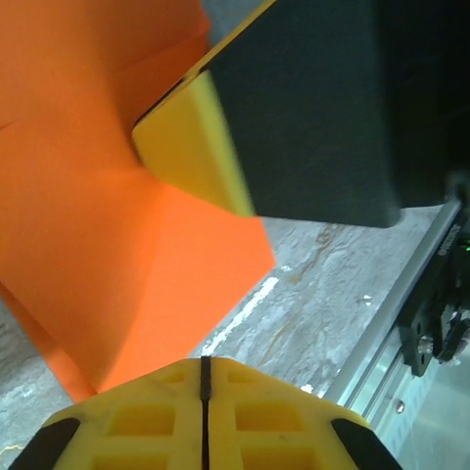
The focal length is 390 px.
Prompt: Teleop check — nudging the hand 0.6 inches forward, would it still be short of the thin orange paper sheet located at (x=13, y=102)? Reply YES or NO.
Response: YES

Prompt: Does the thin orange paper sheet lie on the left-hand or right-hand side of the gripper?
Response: The answer is left.

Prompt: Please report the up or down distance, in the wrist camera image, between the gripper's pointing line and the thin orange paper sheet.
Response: 2.4 inches up in the tool frame.

